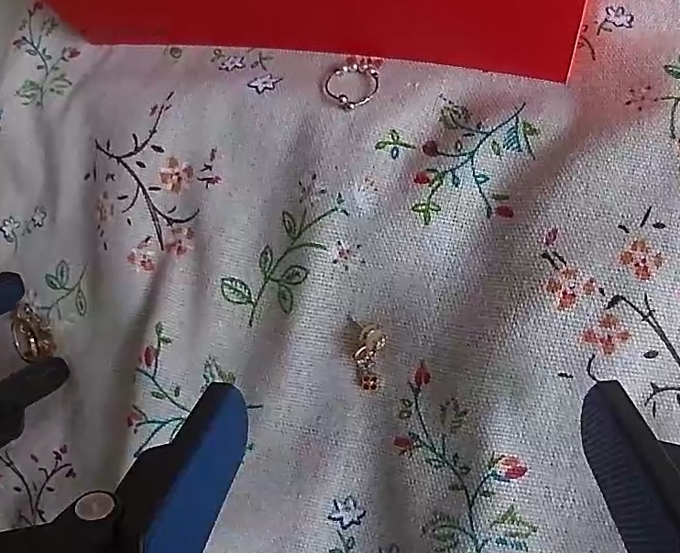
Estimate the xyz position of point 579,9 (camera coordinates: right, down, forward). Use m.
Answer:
(0.054, -0.062, 0.112)

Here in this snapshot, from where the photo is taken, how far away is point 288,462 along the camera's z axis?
0.494ft

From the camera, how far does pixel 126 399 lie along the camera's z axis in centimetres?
16.3

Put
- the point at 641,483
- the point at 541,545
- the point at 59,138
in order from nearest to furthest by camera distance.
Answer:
the point at 641,483, the point at 541,545, the point at 59,138

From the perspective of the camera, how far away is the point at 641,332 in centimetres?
12.4

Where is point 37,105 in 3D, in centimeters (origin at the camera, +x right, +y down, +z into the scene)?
(-12.3, -6.4, 19.4)

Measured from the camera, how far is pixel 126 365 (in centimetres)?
16.5

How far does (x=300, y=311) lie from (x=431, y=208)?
0.045 m

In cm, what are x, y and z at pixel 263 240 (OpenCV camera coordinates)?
(-2.2, -1.0, 16.0)

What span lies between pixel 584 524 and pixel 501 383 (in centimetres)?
4.3

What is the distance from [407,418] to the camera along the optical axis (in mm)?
144

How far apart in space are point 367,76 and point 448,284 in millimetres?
66

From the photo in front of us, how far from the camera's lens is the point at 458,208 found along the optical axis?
5.72 inches

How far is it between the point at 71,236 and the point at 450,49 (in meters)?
0.138

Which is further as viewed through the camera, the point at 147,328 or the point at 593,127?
the point at 147,328

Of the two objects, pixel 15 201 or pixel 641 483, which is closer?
pixel 641 483

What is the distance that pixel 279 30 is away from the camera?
0.159 meters

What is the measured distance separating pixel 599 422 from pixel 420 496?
0.184ft

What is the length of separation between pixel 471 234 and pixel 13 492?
180mm

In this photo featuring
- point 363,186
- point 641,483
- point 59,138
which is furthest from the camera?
point 59,138

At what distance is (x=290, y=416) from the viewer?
15.3 cm

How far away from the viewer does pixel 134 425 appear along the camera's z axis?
159 mm

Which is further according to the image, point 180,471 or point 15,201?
point 15,201
